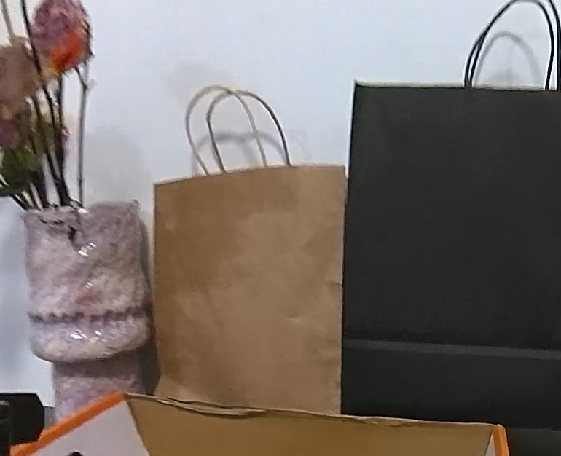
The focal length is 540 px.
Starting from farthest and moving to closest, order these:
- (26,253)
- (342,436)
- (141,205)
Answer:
(141,205) > (26,253) > (342,436)

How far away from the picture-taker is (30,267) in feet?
1.665

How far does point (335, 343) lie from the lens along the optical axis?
0.458 metres

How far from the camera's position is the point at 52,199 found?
1.695 feet

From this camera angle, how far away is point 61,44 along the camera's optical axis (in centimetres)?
36.2

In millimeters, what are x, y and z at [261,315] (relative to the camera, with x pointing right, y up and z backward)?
(-17, -77, -480)

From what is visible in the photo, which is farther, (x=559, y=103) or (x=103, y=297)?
(x=103, y=297)

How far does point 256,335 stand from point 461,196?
217 mm

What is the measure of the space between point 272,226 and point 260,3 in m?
0.255

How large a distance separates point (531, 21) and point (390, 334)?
0.338 m

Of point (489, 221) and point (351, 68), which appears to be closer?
point (489, 221)

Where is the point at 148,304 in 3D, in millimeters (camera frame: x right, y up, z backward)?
(-143, -77, -572)

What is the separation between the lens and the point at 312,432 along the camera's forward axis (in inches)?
16.05

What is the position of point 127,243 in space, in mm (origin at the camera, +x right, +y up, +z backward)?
(-153, -11, -529)

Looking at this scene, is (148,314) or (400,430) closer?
(400,430)

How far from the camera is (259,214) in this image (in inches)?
19.42

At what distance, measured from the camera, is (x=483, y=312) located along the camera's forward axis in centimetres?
37.9

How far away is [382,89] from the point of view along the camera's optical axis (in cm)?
41.5

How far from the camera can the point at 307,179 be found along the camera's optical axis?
482mm

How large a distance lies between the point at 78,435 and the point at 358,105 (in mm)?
343

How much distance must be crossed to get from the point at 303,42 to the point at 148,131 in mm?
196

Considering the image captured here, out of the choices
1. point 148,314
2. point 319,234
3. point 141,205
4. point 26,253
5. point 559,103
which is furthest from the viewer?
point 141,205

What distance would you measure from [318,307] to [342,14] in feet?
0.979
